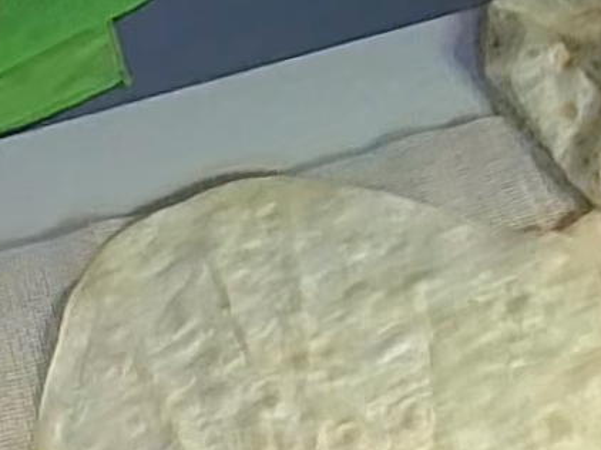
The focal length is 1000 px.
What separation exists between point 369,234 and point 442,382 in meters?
0.081

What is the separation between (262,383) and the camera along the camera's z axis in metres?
0.477

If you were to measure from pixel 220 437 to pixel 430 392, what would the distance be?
10.2cm

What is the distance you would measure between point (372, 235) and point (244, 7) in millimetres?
400

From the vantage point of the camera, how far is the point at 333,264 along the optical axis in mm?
507

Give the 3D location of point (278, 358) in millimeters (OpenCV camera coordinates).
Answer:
(-11, 64, 483)

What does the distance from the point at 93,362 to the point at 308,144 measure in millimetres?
162

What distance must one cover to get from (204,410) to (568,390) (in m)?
0.172

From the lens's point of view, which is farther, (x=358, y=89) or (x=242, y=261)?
(x=358, y=89)

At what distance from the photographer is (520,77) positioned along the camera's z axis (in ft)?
1.746

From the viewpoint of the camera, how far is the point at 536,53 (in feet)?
1.738

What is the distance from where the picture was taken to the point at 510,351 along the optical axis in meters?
0.495

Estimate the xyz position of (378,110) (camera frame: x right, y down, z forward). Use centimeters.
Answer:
(4.1, -6.2, 54.5)

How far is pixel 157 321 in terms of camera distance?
19.08 inches

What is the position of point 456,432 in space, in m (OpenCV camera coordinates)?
(0.071, 0.096, 0.479)

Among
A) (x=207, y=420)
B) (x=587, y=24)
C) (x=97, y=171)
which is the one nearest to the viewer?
(x=207, y=420)

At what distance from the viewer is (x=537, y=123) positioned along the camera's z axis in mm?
536

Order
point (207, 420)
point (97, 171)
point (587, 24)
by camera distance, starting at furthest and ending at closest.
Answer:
point (587, 24), point (97, 171), point (207, 420)

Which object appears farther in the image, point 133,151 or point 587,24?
point 587,24

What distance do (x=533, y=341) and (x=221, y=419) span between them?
0.509ft

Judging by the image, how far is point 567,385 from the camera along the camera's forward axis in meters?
0.492

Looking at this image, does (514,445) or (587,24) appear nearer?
(514,445)

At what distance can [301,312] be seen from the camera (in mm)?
494
